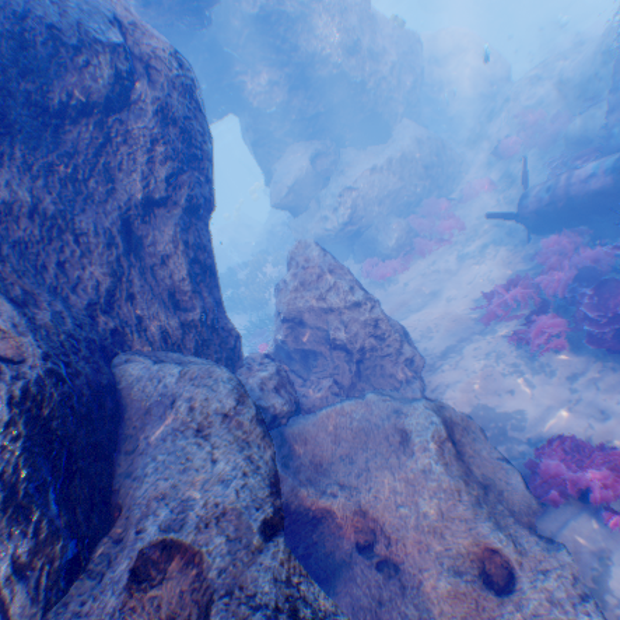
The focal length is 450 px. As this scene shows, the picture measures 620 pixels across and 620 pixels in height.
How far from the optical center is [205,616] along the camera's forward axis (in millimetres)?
3023

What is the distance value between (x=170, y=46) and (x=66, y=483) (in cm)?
667

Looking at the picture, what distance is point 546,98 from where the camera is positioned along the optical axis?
18.6 metres

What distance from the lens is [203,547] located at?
3491 mm

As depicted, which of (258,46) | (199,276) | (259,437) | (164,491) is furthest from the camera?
(258,46)

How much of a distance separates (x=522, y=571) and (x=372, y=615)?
183cm

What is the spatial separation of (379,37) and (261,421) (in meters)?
21.0

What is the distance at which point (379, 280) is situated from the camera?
54.8ft

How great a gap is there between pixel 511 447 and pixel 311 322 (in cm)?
473

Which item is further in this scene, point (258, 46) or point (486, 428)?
point (258, 46)

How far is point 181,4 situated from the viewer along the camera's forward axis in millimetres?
12095

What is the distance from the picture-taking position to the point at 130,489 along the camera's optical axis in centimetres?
423

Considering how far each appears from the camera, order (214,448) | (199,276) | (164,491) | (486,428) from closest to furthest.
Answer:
(164,491) < (214,448) < (199,276) < (486,428)

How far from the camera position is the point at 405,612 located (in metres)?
4.75

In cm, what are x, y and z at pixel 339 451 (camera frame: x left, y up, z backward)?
(-50, -230, -712)

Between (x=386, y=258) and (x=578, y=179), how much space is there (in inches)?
284

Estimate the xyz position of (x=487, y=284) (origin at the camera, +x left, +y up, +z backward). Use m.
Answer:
(-5.20, 0.71, -12.74)

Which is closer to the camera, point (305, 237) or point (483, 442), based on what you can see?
point (483, 442)

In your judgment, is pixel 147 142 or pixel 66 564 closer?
pixel 66 564

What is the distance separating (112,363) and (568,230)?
39.1 feet

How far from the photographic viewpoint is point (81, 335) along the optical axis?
5.08 metres

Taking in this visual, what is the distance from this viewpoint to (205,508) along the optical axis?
12.5 feet

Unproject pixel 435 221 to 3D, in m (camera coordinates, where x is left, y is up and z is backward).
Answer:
(-5.23, 3.58, -18.30)
